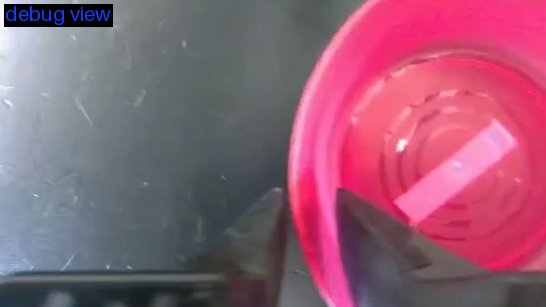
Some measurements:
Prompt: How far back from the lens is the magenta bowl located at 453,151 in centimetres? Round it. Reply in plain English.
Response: The photo places the magenta bowl located at 453,151 at a depth of 12 centimetres.

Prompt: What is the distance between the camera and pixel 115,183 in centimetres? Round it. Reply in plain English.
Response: From the lens, pixel 115,183 is about 14 centimetres away.

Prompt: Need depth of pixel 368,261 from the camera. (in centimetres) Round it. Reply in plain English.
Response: The camera sees pixel 368,261 at a depth of 7 centimetres.

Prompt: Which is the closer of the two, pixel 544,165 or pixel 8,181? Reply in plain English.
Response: From the camera's viewpoint, the closer of pixel 544,165 and pixel 8,181 is pixel 544,165.

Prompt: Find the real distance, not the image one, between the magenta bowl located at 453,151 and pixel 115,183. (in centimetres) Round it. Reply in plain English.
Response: The distance of the magenta bowl located at 453,151 from pixel 115,183 is about 13 centimetres.

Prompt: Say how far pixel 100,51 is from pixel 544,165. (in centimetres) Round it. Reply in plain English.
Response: Taking depth into account, pixel 100,51 and pixel 544,165 are 18 centimetres apart.

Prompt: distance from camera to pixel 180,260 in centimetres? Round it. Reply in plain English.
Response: Pixel 180,260 lies at roughly 14 centimetres from the camera.

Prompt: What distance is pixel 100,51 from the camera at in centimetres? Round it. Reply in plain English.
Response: Pixel 100,51 lies at roughly 14 centimetres from the camera.

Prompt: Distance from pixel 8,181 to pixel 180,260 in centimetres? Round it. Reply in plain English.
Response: The direct distance between pixel 180,260 and pixel 8,181 works out to 8 centimetres.

